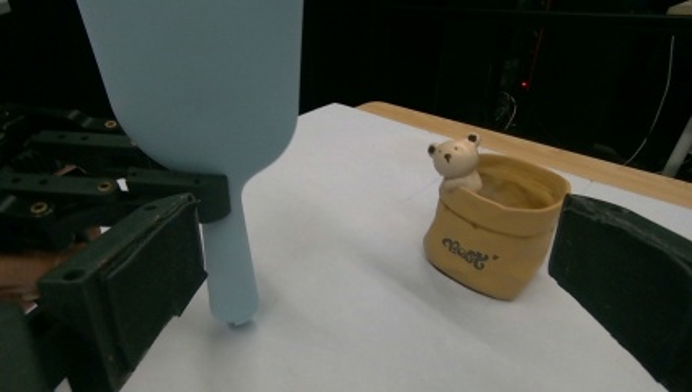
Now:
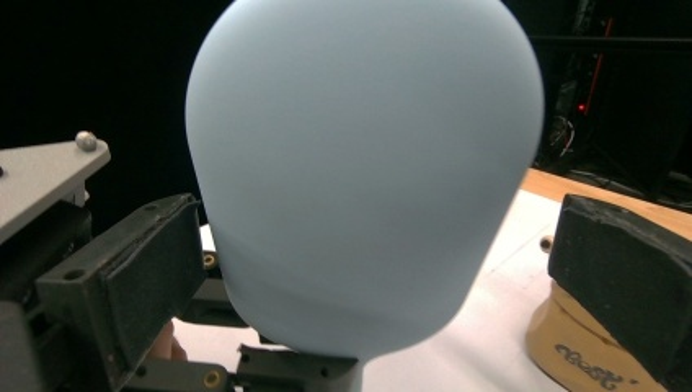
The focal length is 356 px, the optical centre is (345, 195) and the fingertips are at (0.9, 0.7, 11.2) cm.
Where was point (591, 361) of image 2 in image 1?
[466, 247]
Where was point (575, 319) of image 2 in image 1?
[455, 212]
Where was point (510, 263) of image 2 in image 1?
[423, 193]
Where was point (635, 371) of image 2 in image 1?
[497, 249]
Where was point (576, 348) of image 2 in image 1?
[456, 238]
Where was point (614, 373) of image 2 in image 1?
[482, 253]
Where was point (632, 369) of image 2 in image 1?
[495, 247]
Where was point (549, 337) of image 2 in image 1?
[438, 235]
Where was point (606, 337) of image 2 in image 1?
[475, 222]
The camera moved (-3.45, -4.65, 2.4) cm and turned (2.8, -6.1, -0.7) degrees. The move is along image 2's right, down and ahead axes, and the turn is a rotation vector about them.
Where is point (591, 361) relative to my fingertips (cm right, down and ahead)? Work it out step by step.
In image 1: (466, 247)
Lens distortion: small
With the camera's turn undone = (466, 247) rotated by (-2.8, 6.1, 0.7) degrees = (511, 269)
Disparity in y = 269 − 361 = -92 px
Pixels from centre = 269 − 195 = 74 px
Depth = (focal length × move down − pixels from centre × move ahead) ÷ disparity = (356 × (-4.65) − 74 × 2.4) ÷ (-92) = (-1655.4 − 177.6) ÷ (-92) = -1833 ÷ (-92) = 19.9 cm
Right of the camera ≈ 13.9 cm
Down from the camera ≈ 9.4 cm
Offset = (right, down, depth) − fingertips = (13.9, 9.4, 19.9) − (0.9, 0.7, 11.2) = (13.0, 8.7, 8.7) cm
Is that point where the fingertips would close? no
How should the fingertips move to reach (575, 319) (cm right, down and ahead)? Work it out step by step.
In image 1: (455, 212)
Lens distortion: small
With the camera's turn undone = (455, 212) rotated by (-2.8, 6.1, 0.7) degrees = (498, 232)
Disparity in y = 232 − 319 = -87 px
Pixels from centre = 232 − 195 = 37 px
Depth = (focal length × move down − pixels from centre × move ahead) ÷ disparity = (356 × (-4.65) − 37 × 2.4) ÷ (-87) = (-1655.4 − 88.8) ÷ (-87) = -1744.2 ÷ (-87) = 20.0 cm
Right of the camera ≈ 13.0 cm
Down from the camera ≈ 7.1 cm
Offset = (right, down, depth) − fingertips = (13.0, 7.1, 20.0) − (0.9, 0.7, 11.2) = (12.1, 6.4, 8.8) cm
Is that point where the fingertips would close? no
